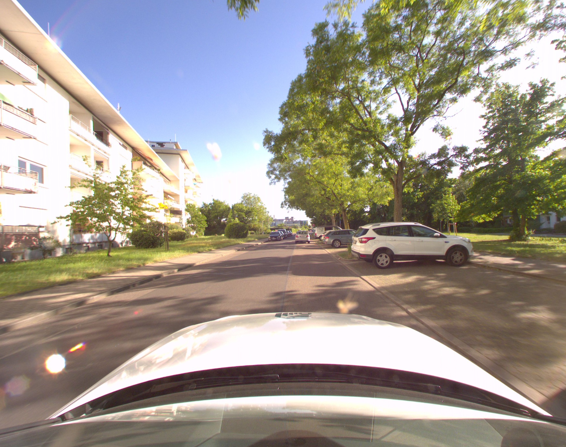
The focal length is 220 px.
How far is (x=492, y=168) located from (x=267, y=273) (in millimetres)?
22975

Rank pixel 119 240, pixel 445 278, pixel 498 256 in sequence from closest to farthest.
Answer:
pixel 445 278 < pixel 498 256 < pixel 119 240

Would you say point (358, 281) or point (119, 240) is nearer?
point (358, 281)

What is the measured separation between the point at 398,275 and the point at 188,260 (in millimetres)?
9715

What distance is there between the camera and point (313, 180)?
21597 mm

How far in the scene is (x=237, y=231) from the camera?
35399 millimetres

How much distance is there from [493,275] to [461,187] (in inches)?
2131

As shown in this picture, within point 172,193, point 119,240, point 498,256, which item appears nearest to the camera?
point 498,256

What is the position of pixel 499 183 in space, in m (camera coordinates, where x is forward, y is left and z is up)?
(20.08, -19.98, 3.69)

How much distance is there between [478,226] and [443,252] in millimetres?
53691

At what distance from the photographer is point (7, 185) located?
414 inches

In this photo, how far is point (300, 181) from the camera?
2247 cm

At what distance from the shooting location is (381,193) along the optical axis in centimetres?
2116

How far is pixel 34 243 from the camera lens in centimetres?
1153

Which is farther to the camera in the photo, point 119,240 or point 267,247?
point 119,240

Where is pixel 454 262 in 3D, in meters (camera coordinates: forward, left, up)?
(7.97, -6.28, -1.40)

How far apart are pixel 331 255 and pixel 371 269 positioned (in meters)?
4.92

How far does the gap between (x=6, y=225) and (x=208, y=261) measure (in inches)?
344

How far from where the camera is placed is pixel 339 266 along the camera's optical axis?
8986 mm

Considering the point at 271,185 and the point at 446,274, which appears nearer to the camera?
the point at 446,274

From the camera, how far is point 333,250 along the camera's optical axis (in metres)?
15.7

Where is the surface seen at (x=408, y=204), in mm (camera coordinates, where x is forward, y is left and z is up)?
(50735, -29019, 4358)

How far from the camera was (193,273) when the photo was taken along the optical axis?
848 centimetres
